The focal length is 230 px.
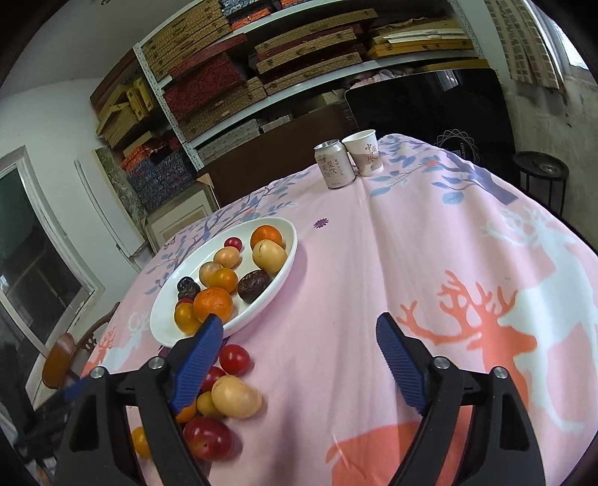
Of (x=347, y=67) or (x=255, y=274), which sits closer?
(x=255, y=274)

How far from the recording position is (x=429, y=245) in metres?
0.209

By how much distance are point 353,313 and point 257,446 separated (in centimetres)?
14.3

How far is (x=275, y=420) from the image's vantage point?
146 millimetres

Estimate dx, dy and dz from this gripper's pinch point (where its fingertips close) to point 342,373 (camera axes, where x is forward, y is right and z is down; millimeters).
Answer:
(29, 31, 54)

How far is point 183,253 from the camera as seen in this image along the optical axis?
53.2 centimetres

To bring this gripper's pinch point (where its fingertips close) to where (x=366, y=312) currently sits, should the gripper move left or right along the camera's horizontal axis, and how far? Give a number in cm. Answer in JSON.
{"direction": "right", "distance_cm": 5.7}

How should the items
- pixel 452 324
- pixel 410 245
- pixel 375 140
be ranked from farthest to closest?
pixel 375 140, pixel 410 245, pixel 452 324

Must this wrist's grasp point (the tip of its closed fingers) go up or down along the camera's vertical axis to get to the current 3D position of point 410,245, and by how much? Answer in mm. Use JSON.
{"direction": "up", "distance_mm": 47}

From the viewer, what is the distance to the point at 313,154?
3.665 feet

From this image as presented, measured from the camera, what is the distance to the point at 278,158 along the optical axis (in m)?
1.139

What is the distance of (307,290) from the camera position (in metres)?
0.254

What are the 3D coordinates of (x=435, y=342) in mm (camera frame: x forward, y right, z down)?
(136, 97, 63)

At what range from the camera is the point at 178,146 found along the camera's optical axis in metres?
1.230

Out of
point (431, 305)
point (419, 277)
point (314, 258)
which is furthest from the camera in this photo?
point (314, 258)

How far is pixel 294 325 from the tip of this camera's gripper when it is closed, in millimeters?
99

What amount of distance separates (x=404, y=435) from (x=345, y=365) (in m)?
0.075

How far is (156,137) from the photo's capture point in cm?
131.3

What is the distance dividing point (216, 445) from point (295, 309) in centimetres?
15.7

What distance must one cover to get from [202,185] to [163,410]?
4.440 feet

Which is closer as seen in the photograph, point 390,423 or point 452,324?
point 390,423

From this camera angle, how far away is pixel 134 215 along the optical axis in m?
1.340

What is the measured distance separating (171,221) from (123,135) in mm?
756

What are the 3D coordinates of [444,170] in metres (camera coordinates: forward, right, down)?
(0.298, 0.231, -0.135)

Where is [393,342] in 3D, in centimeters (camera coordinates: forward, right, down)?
(9.1, 4.1, 3.8)

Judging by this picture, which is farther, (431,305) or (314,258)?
(314,258)

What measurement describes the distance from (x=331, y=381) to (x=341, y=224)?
228mm
